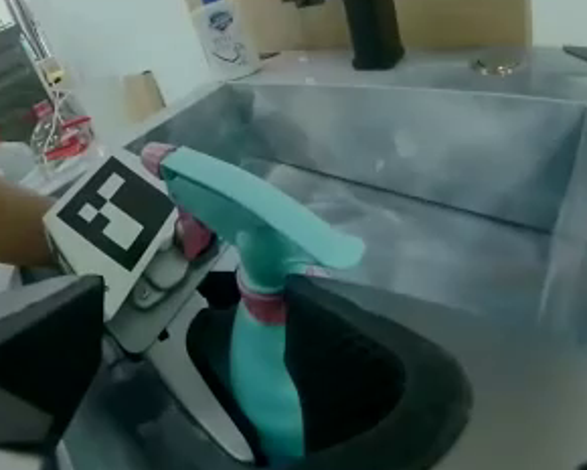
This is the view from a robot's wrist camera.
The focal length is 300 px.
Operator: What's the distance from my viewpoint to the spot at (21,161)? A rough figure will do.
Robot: 742mm.
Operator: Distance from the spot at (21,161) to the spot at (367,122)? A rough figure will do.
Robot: 1070mm.
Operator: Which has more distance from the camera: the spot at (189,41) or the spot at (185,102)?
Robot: The spot at (189,41).
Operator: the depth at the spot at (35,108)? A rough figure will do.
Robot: 773mm.
